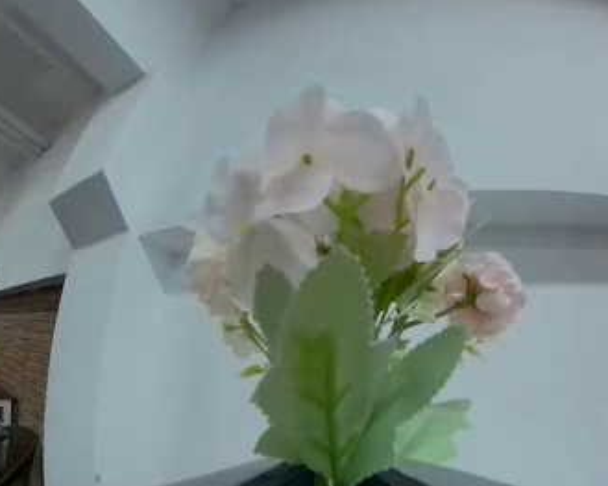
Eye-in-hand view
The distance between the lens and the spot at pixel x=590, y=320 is 46.0 cm.
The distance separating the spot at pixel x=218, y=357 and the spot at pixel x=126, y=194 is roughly 59.6 cm.
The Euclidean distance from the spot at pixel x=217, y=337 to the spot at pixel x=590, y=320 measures 102.4 cm.
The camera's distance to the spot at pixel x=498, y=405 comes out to 45.6 cm.
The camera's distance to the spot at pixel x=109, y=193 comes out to 81.9 cm.
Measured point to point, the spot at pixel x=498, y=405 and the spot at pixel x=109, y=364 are 103.0 cm apart.
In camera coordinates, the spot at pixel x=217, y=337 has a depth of 79.1 cm.
